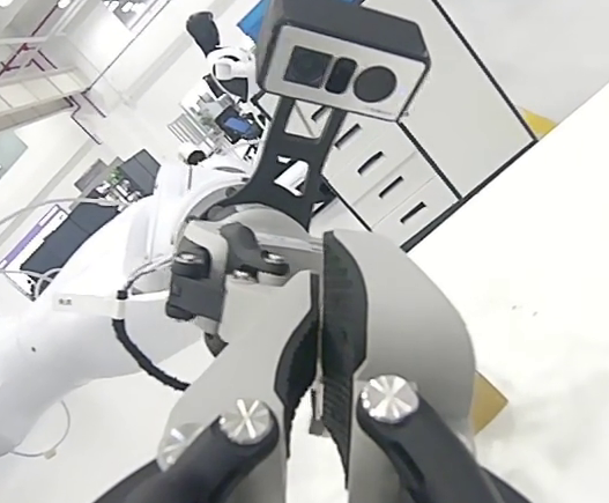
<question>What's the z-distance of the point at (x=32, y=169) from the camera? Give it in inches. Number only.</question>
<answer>214.3</answer>
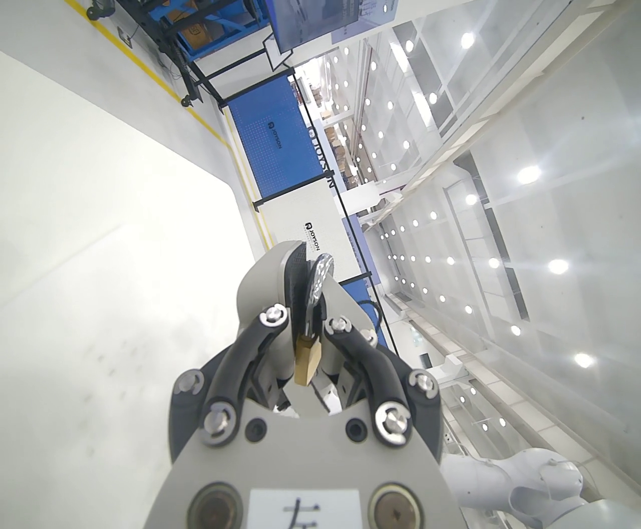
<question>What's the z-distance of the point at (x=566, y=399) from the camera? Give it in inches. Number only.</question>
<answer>205.6</answer>
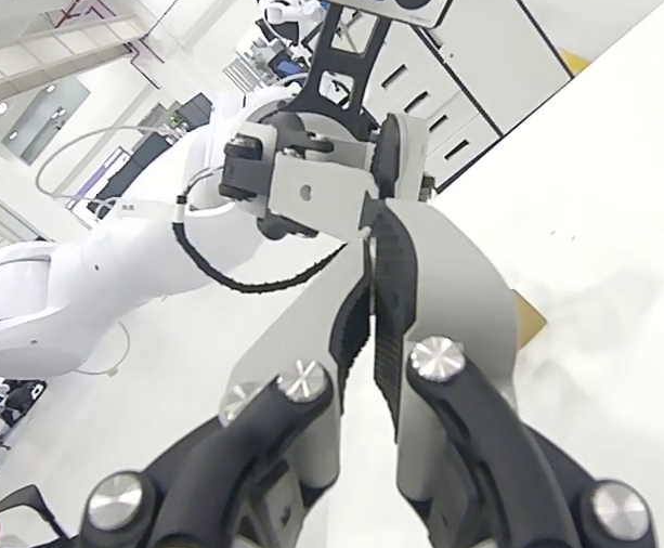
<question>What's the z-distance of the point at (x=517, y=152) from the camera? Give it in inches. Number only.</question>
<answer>20.4</answer>
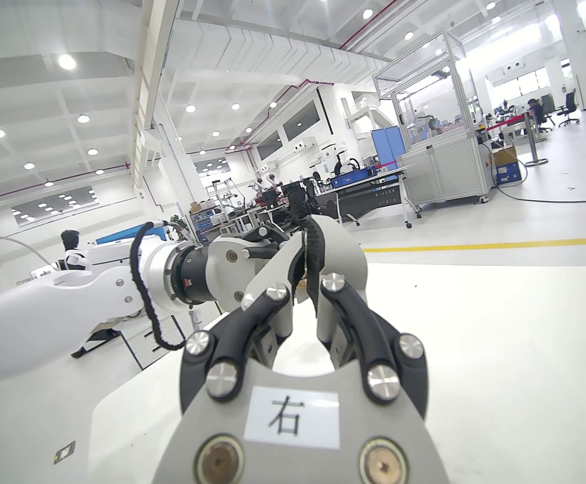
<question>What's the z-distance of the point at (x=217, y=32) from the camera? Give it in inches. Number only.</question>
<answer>118.6</answer>
